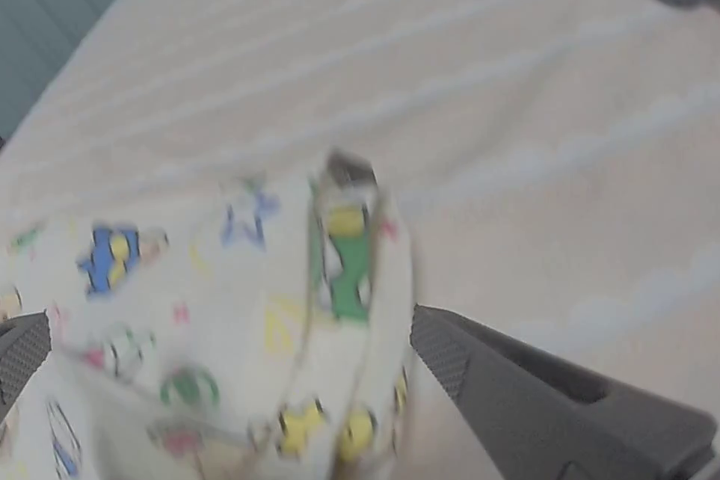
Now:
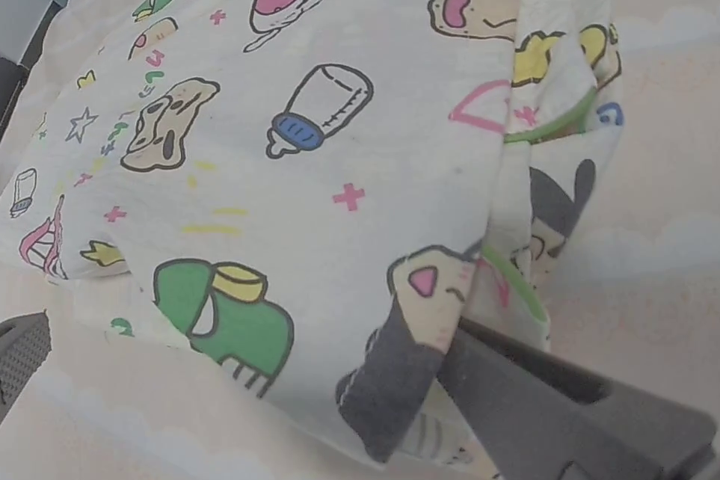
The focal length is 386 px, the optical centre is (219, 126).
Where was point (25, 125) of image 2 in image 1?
out of view
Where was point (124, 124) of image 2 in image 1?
out of view
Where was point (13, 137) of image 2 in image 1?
out of view
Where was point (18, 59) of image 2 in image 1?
out of view
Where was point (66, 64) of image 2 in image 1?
out of view
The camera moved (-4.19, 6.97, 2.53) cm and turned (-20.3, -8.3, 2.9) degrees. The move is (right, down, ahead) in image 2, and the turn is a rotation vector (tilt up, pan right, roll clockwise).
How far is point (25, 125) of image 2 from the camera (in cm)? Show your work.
Match in image 1: out of view, so can't triangulate
Depth by eye ≈ 39.2 cm
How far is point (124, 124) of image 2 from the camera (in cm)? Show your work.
Match in image 1: out of view, so can't triangulate
Depth by eye ≈ 17.8 cm
